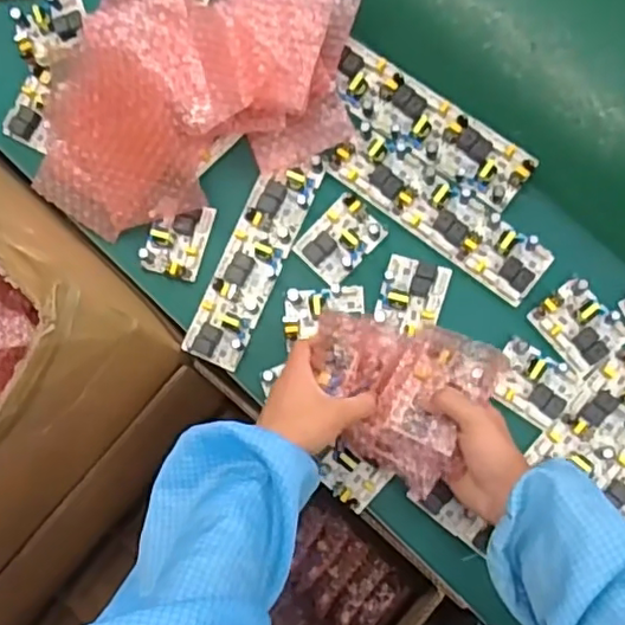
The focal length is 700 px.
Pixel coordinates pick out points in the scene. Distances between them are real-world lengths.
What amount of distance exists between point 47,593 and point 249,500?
1.711 feet

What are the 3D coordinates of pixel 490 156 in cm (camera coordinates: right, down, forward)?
(17.9, -15.3, 72.6)

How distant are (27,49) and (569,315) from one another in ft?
2.128

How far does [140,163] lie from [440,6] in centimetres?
37.0

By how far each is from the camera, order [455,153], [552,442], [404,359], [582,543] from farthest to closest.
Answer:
[455,153] → [552,442] → [404,359] → [582,543]

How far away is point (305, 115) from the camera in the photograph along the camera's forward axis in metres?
0.743

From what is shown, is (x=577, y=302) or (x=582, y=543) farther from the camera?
(x=577, y=302)

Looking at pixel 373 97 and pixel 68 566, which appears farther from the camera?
pixel 68 566

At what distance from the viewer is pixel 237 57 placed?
2.413ft

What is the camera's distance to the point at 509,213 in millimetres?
729

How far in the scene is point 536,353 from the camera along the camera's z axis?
68.4 centimetres

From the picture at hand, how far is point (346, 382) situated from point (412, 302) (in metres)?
0.151

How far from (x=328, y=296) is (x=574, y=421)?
0.889ft

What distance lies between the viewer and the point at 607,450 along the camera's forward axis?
658 mm

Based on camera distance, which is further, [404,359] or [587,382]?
[587,382]

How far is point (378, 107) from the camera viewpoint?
753 mm

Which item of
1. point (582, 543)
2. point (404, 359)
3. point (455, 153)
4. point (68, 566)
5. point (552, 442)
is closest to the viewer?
point (582, 543)

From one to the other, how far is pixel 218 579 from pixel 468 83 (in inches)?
23.49

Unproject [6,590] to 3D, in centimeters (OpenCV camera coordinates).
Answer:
(-34.8, 31.5, 75.6)

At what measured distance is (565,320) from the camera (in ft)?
2.264

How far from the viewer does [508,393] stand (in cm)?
68.3

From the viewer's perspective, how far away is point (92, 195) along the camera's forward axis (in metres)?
0.750

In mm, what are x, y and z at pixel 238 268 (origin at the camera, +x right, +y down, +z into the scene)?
(-76, -44, 733)
